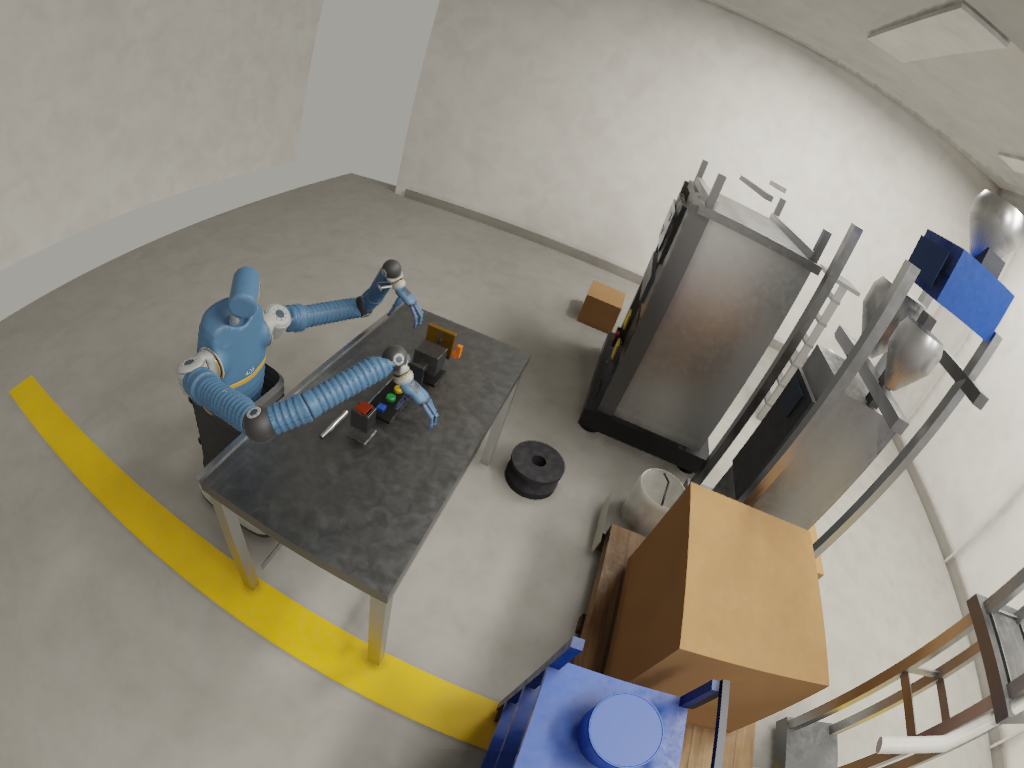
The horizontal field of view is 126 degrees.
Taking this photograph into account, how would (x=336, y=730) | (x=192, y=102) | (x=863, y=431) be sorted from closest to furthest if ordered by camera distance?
(x=336, y=730), (x=863, y=431), (x=192, y=102)

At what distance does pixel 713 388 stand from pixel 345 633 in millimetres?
2774

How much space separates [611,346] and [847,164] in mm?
4398

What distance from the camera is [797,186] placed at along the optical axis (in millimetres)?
5068

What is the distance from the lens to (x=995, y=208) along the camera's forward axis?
113.9cm

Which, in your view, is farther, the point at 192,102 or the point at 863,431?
the point at 192,102

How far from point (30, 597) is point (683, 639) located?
3.091m

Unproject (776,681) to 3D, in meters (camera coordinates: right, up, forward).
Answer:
(1.046, -1.176, 1.378)

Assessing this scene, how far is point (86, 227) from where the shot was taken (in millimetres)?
3921

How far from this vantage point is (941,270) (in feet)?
4.536

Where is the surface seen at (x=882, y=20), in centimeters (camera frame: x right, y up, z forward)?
(318.6, 312.5, 221.2)

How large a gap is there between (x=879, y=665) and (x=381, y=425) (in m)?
3.891

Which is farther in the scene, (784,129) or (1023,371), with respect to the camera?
(784,129)

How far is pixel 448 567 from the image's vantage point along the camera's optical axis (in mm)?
2377

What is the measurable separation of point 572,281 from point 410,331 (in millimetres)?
3832

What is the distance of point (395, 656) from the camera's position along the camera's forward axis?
1.901 m

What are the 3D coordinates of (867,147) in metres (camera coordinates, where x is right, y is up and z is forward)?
(4.743, 3.155, 4.396)

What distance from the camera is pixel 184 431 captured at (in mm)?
2476

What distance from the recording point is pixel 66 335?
2.652m

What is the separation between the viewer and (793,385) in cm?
230.3

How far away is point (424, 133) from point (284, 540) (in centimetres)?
658.5

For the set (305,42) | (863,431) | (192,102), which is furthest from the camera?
(305,42)

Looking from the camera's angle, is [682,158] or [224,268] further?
[682,158]
